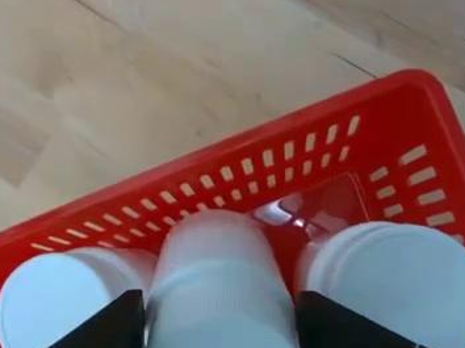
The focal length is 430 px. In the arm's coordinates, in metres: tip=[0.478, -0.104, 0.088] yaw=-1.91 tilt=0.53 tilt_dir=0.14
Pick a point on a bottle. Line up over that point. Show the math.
Bottle: at (222, 339)
Spot straight below the gripper: (222, 309)
Gap right in the picture ≈ 0.004 m
Gap up in the picture ≈ -0.005 m
Picture right, in the arm's axes = (cos(yaw), sin(yaw)) = (cos(-1.91), sin(-1.91)) = (-0.333, -0.943)
Picture up, in the arm's axes = (-sin(yaw), cos(yaw)) = (0.943, -0.333)
Move = gap right · picture right + gap up · picture up = 0.004 · (-0.333, -0.943) + (-0.005) · (0.943, -0.333) = (-0.006, -0.002) m
Target = tip + move = (0.478, -0.104) + (-0.006, -0.002) = (0.472, -0.106) m
Length of the move = √((-0.006)² + (-0.002)²) = 0.006 m
Lined up before moving (within 0.02 m)? 0.006 < 0.02, so yes
